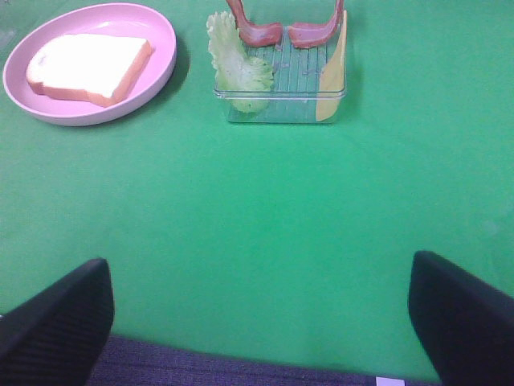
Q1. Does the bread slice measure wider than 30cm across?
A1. no

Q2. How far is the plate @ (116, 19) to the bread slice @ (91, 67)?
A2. around 11.5cm

